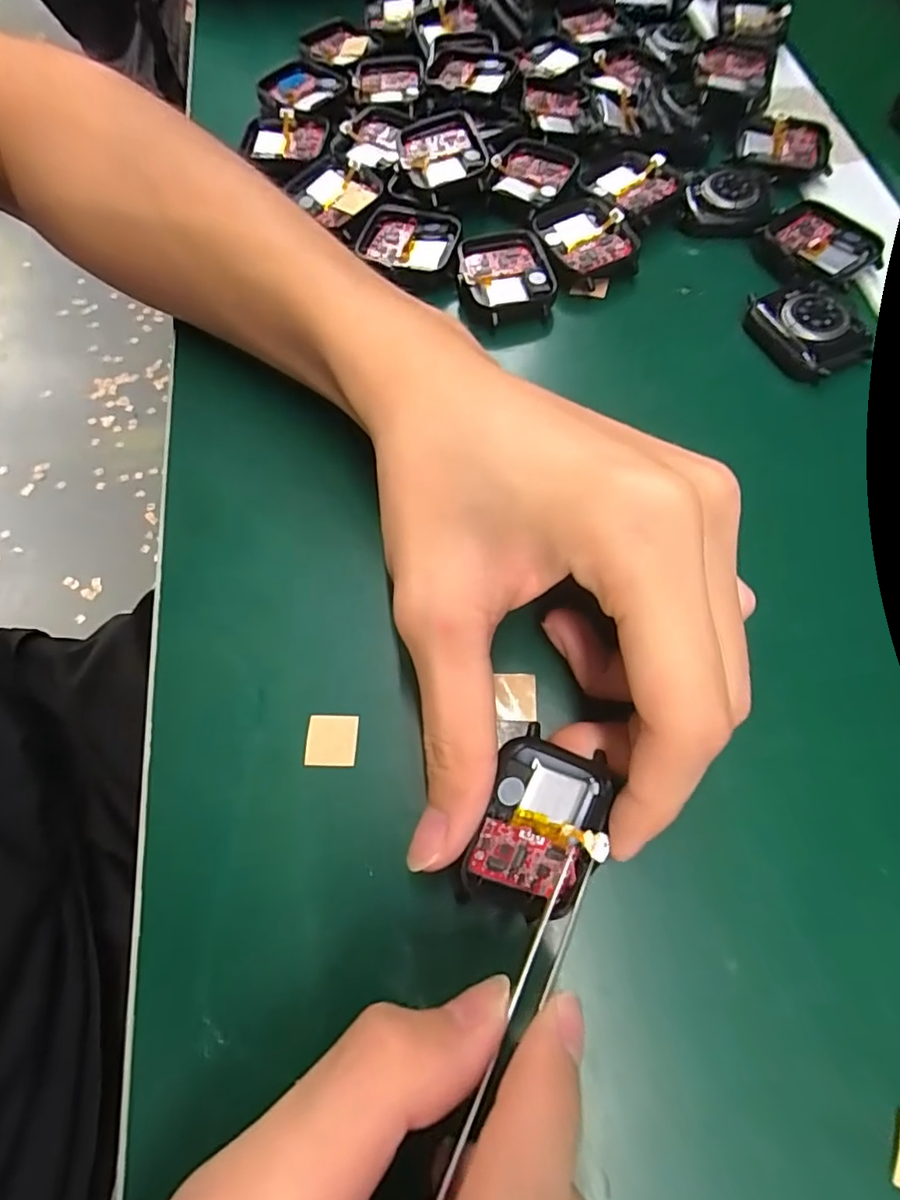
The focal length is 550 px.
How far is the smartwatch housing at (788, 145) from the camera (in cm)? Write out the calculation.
Edges: (734, 149), (831, 149)
Actual size ≈ 4.7 cm
Size in the image = 831 − 734 = 97 px
Distance = focal length × actual size ÷ size in the image = 550 × 4.7 ÷ 97 = 26.6 cm
